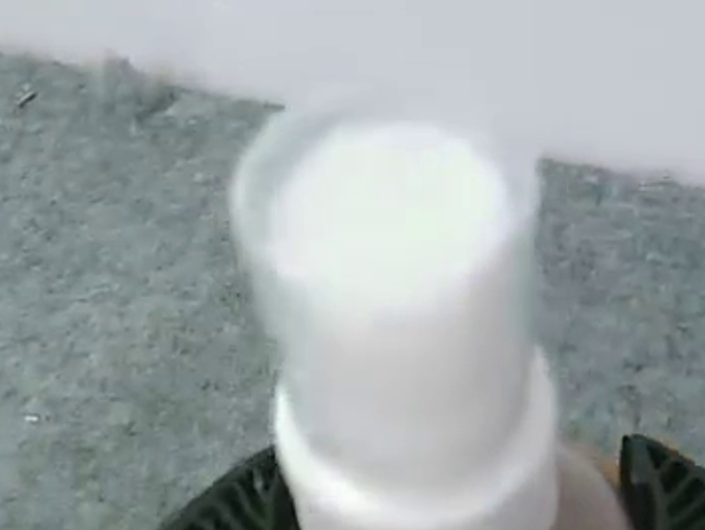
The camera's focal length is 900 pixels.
1. Estimate the distance between the camera and the spot at pixel 639,89.
Looks like 0.365 meters.
2. I'd like the distance from the camera to the spot at pixel 61,382.
0.343 meters.
3. How far are the spot at pixel 665,187 and the spot at pixel 268,29 from each other?
About 0.199 meters.
4. Next: depth of the spot at pixel 173,183 minus depth of the spot at pixel 597,272.
Looks like 0.061 meters.
5. how far between the spot at pixel 35,428 and the spot at pixel 639,89
I get 0.264 meters.
6. Which of the spot at pixel 35,428 or the spot at pixel 268,29 is the shorter distance from the camera?
That would be the spot at pixel 35,428.
7. Measure the spot at pixel 61,382 to the spot at pixel 597,272, straight line.
Roughly 0.206 meters.
8. What's the camera depth reading for the spot at pixel 665,187?
Its depth is about 0.382 meters.
